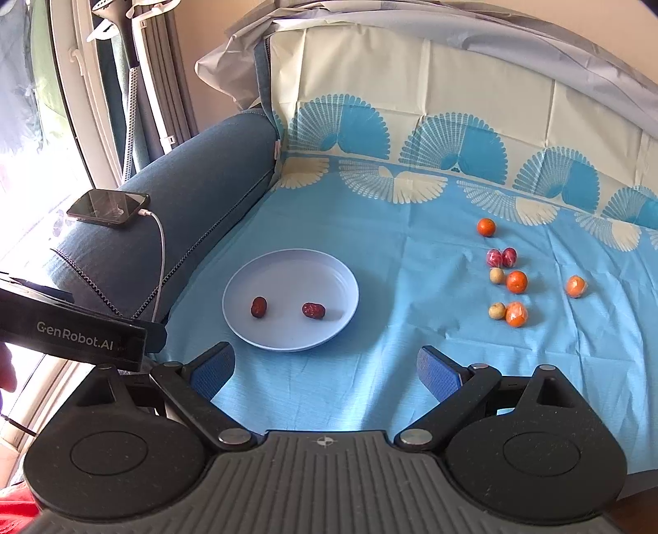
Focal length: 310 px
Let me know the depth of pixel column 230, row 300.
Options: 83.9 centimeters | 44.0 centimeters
44.0 centimeters
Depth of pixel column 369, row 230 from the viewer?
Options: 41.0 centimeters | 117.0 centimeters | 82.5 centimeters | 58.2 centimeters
58.2 centimeters
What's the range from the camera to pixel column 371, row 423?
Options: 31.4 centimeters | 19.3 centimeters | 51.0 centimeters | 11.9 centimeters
31.4 centimeters
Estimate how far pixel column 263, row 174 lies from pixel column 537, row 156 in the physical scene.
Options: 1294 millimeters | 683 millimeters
683 millimeters
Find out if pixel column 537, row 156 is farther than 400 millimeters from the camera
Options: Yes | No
Yes
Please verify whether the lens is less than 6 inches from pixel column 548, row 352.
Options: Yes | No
No
